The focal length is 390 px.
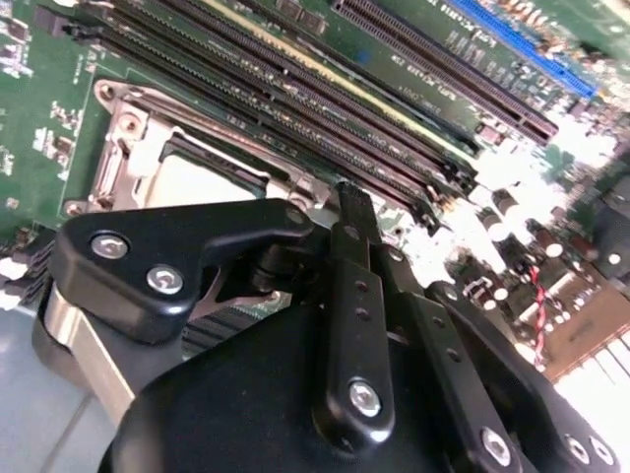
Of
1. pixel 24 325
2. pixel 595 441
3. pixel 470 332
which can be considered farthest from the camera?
pixel 24 325

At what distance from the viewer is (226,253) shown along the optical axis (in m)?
0.095

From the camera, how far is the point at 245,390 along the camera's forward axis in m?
0.063

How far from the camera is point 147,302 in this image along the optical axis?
6.7 centimetres

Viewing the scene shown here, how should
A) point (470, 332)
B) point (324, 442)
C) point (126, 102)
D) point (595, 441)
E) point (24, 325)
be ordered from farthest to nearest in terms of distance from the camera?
point (24, 325)
point (126, 102)
point (470, 332)
point (595, 441)
point (324, 442)

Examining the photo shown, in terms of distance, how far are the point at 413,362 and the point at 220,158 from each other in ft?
0.345

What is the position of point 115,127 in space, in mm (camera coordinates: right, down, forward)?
(-73, -39, 142)

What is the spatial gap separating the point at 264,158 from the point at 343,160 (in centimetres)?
3.1

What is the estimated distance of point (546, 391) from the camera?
0.092 metres

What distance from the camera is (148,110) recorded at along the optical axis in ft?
0.463

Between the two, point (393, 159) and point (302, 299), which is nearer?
point (302, 299)

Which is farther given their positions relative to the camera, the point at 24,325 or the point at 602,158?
the point at 24,325

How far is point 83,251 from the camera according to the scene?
0.228 feet

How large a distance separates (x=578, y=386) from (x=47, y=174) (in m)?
0.233

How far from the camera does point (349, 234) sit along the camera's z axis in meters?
0.124

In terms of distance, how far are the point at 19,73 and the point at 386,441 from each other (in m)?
0.168

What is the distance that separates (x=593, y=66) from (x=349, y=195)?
8.1cm

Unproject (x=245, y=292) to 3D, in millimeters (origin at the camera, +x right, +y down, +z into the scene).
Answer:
(-19, 16, 109)

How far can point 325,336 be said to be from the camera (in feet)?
0.252

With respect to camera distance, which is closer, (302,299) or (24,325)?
(302,299)

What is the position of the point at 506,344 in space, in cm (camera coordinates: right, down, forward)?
(5.3, 3.0, 10.7)

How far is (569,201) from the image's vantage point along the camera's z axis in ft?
0.526

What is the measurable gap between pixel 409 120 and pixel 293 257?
0.069 m
